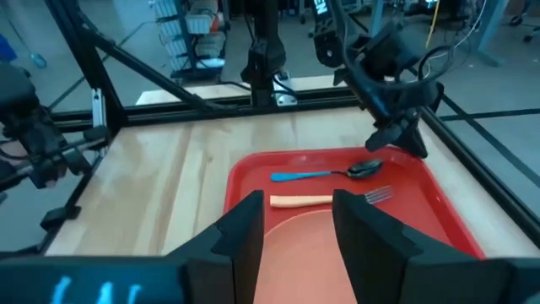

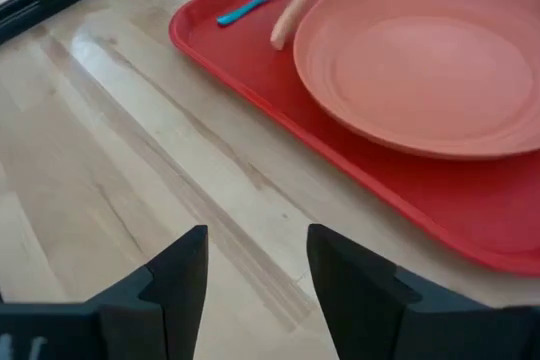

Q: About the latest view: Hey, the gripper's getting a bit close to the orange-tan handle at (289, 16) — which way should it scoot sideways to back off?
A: Left
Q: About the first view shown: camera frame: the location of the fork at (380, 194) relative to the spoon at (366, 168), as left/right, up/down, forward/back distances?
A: Right by 11 mm, down by 43 mm, back by 35 mm
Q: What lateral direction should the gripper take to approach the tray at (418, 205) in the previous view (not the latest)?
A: Right
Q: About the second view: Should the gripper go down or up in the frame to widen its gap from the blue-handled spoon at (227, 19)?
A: Down
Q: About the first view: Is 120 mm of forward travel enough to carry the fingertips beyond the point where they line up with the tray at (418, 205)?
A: No
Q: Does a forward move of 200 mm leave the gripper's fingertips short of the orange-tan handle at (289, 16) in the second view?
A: Yes
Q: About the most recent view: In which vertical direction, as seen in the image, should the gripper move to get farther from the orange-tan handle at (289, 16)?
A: Down
